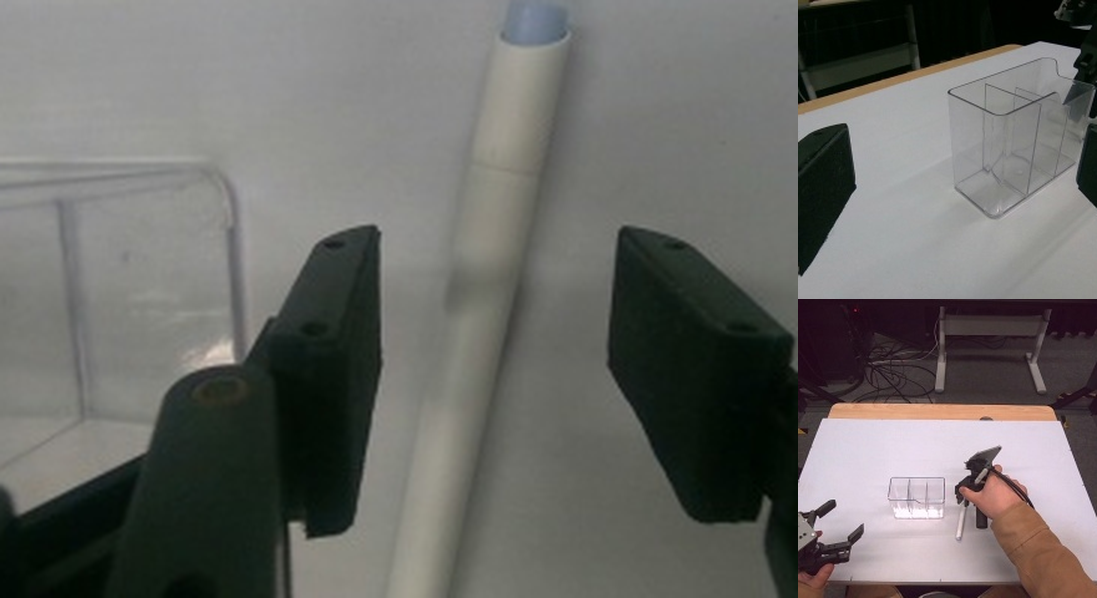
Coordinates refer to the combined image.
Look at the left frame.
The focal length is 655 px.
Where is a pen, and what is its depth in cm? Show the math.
Position in the image: (487, 284)
Endpoints: (448, 295), (513, 309)
Apparent size = sqrt((513 - 448)**2 + (309 - 295)**2) = 66 px
Real size ~ 1.2 cm
Distance from the camera = focal length * real size / apparent size = 655 * 1.2 / 66 = 11.9 cm
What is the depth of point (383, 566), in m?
0.144
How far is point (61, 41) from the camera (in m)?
0.143
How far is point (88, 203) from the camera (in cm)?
14.8
